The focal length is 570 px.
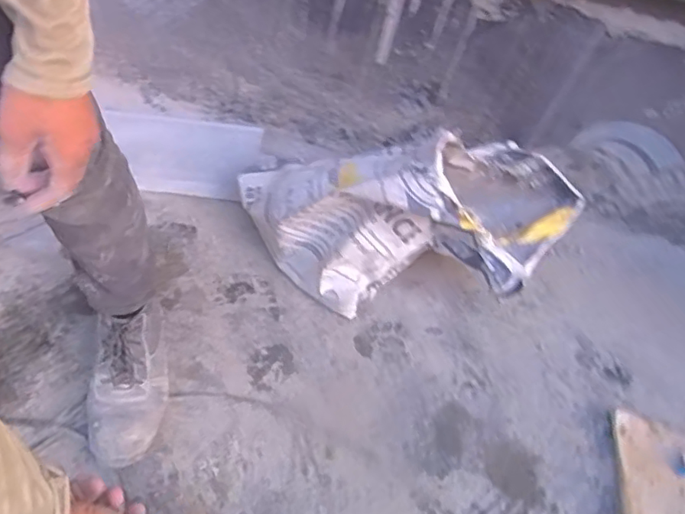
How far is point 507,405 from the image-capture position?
1036mm

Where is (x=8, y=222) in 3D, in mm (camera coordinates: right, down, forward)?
(-647, -66, 1065)

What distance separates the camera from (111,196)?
2.085 feet

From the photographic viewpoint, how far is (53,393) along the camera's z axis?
92.0 cm

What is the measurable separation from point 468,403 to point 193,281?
54.3 centimetres

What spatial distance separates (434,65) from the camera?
1.016 meters

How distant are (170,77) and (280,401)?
696mm

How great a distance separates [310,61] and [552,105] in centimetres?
44.9

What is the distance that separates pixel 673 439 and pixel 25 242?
3.944ft

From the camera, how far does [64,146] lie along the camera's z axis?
1.497 feet

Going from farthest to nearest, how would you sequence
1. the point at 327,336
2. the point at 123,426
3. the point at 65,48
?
1. the point at 327,336
2. the point at 123,426
3. the point at 65,48

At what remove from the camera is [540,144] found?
107.8 cm

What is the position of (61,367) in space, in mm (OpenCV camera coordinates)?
(-468, 183, 935)

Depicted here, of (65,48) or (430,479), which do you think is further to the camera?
(430,479)

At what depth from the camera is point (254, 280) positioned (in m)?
1.078

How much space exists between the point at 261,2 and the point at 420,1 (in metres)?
0.280

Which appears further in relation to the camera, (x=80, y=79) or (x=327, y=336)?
(x=327, y=336)

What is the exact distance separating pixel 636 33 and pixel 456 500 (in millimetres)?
775

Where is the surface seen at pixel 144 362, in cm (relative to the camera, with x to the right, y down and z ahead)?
(-30.6, 16.1, 87.1)

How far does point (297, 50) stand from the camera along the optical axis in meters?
1.050

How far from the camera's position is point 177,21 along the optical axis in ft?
3.444

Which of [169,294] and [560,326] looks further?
[560,326]

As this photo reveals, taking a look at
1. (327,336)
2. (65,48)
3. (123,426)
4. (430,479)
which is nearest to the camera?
(65,48)
